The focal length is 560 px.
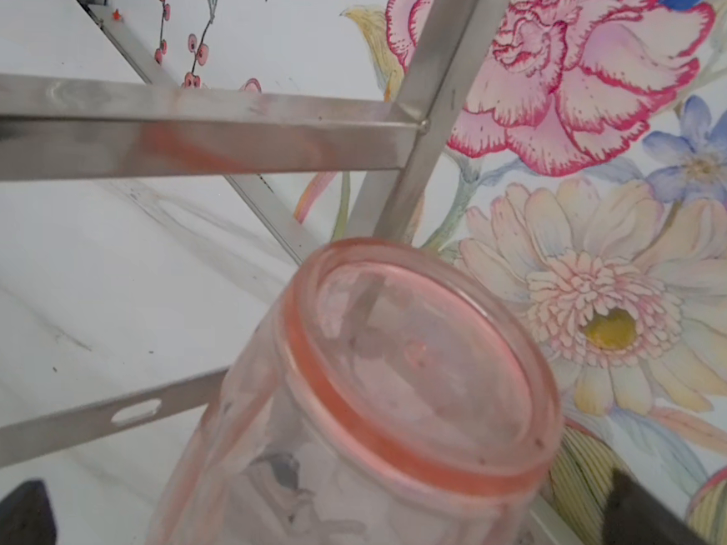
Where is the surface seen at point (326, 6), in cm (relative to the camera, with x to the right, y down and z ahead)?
(-2.5, -16.3, 34.5)

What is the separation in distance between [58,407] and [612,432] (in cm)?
23.8

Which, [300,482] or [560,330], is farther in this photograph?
[560,330]

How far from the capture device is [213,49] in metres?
0.431

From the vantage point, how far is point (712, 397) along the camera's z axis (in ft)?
0.821

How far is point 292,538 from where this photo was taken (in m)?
0.105

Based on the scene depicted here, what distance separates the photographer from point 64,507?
0.623ft

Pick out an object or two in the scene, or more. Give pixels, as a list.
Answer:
- pink-tinted glass tumbler [358,477]

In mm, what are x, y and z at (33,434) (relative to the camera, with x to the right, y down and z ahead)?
(-118, 53, 201)

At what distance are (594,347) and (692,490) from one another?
6.3 cm

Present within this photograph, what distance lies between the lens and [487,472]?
0.315 ft

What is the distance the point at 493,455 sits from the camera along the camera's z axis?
0.324 ft

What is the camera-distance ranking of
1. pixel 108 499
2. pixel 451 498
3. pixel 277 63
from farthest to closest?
pixel 277 63 > pixel 108 499 > pixel 451 498

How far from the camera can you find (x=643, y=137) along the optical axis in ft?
0.805

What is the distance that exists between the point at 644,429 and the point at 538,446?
193mm

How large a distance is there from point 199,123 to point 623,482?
90 mm

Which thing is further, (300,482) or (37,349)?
(37,349)

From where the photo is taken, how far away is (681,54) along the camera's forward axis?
0.229 m
